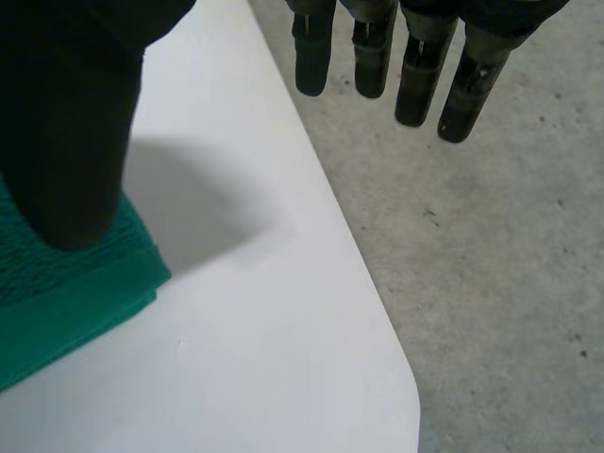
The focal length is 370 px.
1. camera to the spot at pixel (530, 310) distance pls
Approx. 467 millimetres.
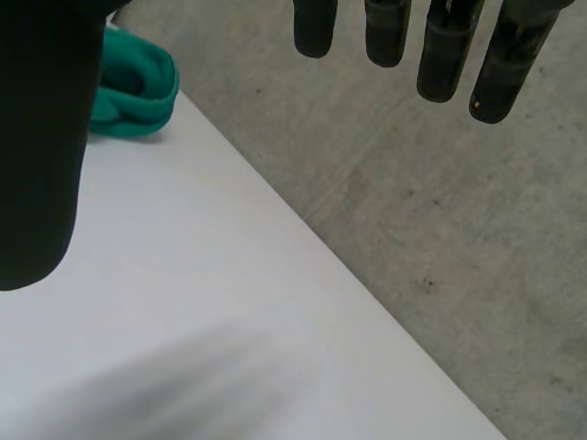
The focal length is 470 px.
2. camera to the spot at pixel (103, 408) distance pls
Approx. 345 millimetres.
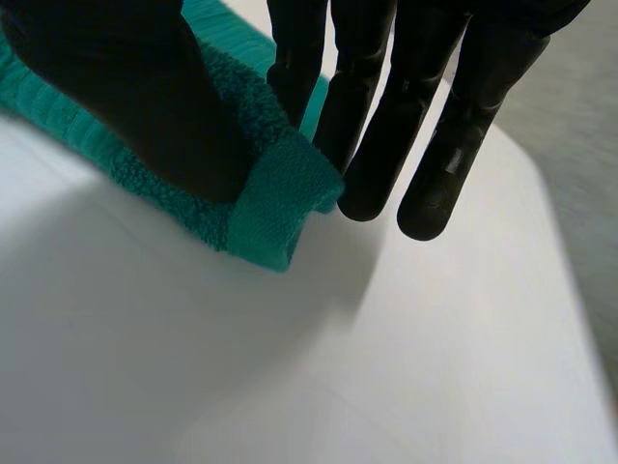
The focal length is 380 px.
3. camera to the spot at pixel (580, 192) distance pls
Approx. 567 millimetres.
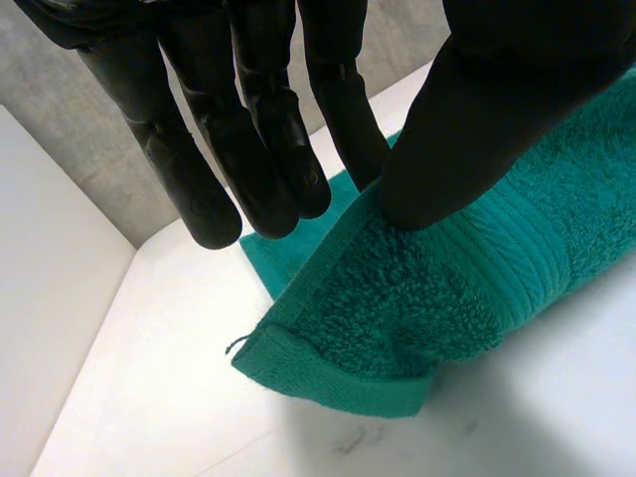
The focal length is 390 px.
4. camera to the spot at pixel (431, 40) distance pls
Approx. 667 millimetres.
